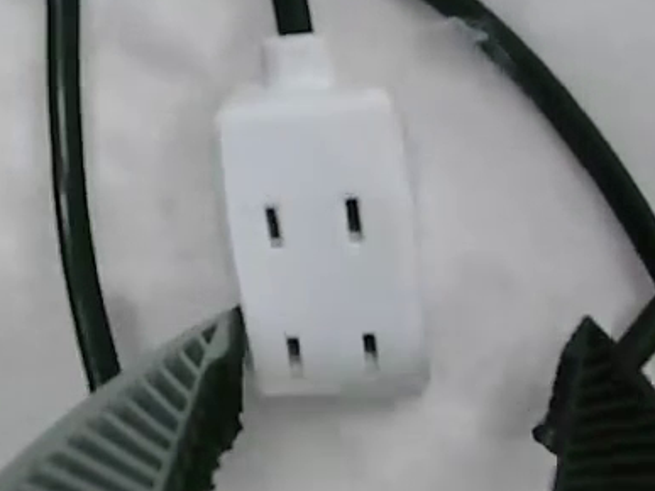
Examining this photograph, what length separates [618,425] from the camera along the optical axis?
0.332ft

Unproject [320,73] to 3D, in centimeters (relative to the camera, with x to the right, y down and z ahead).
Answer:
(-0.1, -2.8, 12.2)

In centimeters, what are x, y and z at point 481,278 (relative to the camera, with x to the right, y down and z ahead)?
(2.7, 0.6, 13.8)

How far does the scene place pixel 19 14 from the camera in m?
0.122

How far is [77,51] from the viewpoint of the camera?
121mm

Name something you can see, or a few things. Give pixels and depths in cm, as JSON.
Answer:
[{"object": "white outlet socket", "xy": [324, 236], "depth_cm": 12.6}]

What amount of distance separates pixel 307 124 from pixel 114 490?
0.060 meters

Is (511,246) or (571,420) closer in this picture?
(571,420)

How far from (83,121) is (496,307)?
8.0 centimetres

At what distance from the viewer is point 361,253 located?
0.416 feet

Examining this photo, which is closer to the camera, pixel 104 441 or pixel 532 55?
pixel 104 441

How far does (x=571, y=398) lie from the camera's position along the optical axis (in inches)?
4.18

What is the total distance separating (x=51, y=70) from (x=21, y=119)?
0.013 metres

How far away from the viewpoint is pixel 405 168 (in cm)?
12.2

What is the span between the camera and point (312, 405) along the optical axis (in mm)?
148

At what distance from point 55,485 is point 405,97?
0.256 feet

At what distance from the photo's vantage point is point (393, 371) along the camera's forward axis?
135 mm
